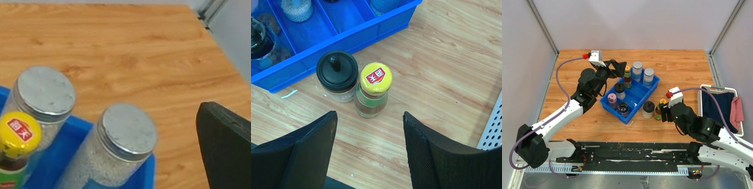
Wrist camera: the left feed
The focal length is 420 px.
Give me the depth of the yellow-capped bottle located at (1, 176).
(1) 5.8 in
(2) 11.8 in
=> (2)
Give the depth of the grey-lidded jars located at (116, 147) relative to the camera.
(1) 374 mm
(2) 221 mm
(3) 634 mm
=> (1)
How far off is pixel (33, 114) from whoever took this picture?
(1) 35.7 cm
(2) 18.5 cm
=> (1)
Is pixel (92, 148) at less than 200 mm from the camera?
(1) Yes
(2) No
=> (2)
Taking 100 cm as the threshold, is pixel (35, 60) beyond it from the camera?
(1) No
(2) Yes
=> (1)
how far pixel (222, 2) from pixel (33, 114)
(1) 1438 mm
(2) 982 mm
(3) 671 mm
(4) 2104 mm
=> (3)
